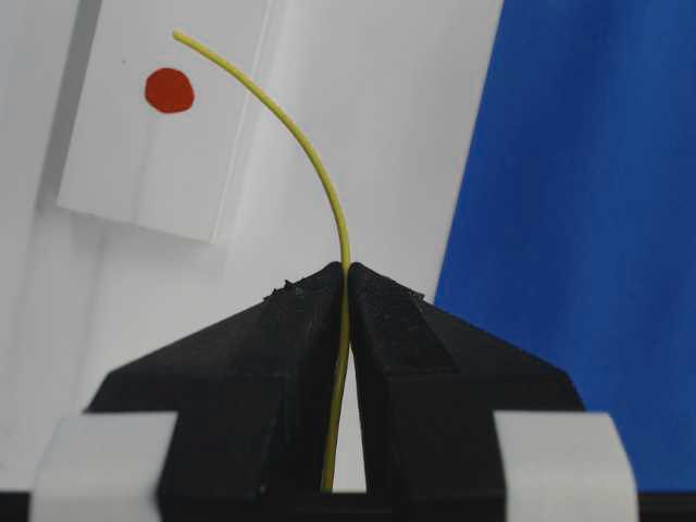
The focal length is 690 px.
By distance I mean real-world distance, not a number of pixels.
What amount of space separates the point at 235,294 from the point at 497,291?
106mm

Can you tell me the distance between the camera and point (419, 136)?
0.893 feet

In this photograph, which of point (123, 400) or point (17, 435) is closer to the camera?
point (123, 400)

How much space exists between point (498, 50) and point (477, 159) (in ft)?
0.14

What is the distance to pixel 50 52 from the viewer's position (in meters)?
0.25

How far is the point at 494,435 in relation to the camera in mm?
68

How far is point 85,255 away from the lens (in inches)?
10.25

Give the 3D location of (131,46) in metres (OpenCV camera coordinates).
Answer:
(-0.070, -0.072, 0.237)

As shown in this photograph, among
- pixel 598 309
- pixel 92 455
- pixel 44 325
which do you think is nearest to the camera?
pixel 92 455

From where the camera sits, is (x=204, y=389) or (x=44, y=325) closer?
(x=204, y=389)

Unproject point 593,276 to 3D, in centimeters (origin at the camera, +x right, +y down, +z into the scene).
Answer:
(10.7, 0.9, 28.7)

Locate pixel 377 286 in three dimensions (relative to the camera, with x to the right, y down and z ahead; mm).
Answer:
(8, 6, 134)

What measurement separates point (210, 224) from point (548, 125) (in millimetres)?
142

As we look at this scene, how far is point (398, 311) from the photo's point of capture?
0.11 m

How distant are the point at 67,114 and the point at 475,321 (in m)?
0.18

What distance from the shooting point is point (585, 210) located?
285 mm

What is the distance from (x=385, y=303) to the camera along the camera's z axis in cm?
11.9

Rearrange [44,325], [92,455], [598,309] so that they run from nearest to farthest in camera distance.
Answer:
[92,455], [44,325], [598,309]

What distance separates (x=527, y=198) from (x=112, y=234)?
0.541ft

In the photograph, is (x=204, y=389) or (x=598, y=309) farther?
(x=598, y=309)

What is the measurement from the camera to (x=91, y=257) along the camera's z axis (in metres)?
0.26

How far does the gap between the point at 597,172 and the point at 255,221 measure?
14.2 cm

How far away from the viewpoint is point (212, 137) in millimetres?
243
